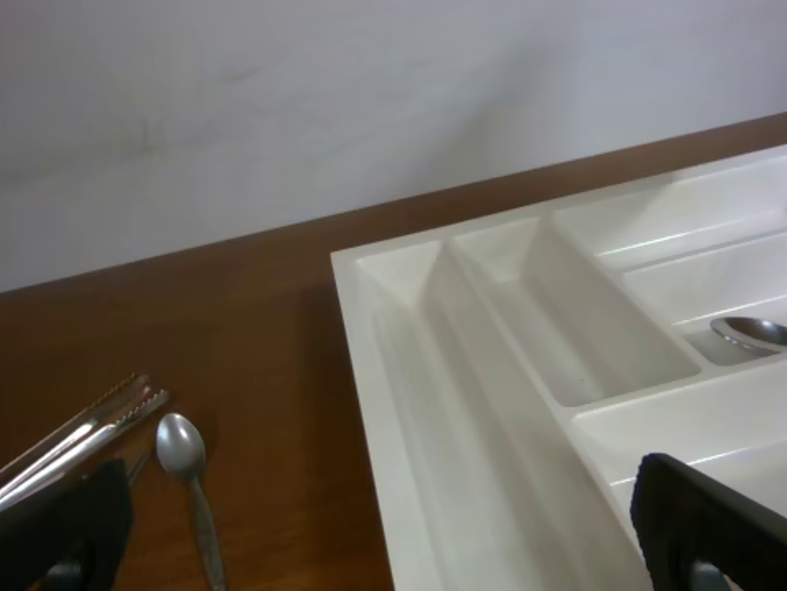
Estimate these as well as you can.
Query: What lateral correction lines the TCP up with the spoon at 181,445? Tell me briefly.
Result: That's 12.3 cm to the left.
Query: Quick one: depth of the spoon at 181,445? Tell me briefly.
Result: It's roughly 32.2 cm from the lens.
